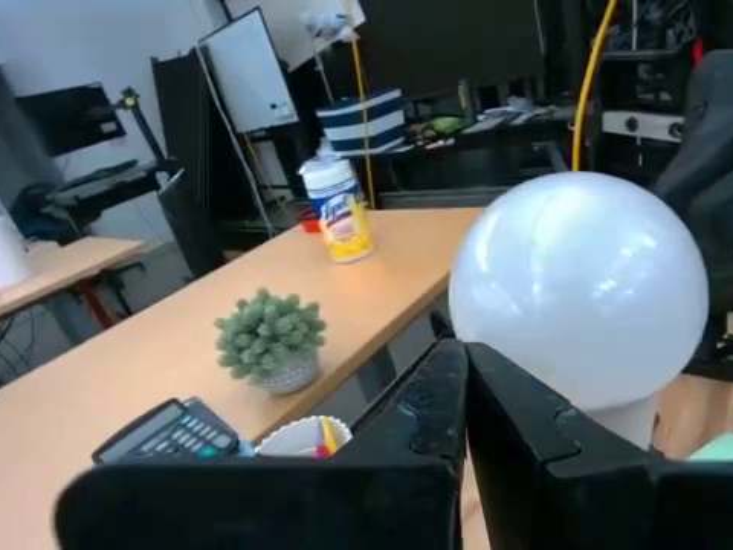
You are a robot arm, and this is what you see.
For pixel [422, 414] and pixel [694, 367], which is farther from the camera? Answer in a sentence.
Pixel [694, 367] lies farther out.
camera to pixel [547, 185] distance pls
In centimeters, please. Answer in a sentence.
It's about 11.9 cm away.
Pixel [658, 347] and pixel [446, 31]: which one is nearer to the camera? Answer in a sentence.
Pixel [658, 347] is closest.
